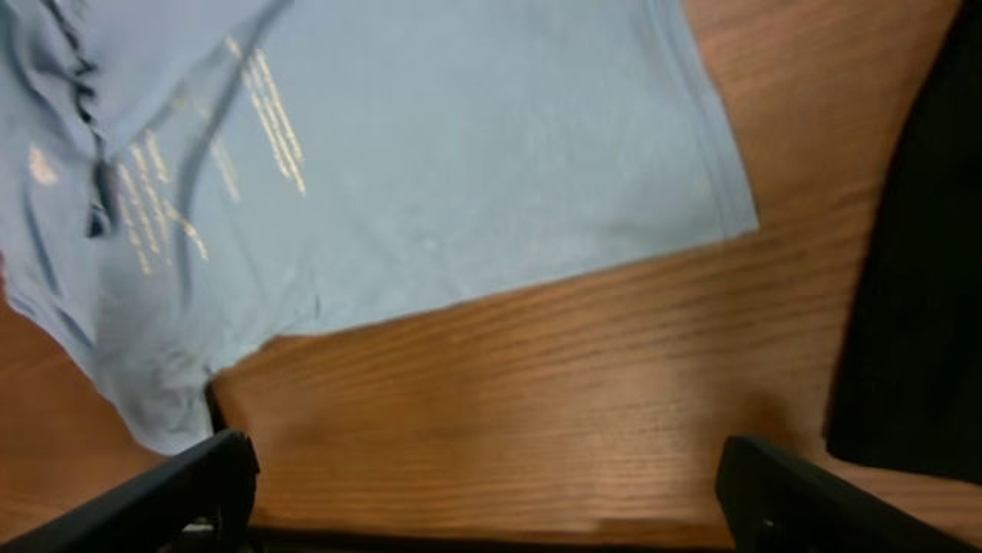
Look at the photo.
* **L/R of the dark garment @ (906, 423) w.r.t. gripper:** right
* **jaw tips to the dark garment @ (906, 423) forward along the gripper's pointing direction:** 12 cm
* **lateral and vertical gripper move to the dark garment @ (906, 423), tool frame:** 20 cm to the right, 9 cm down
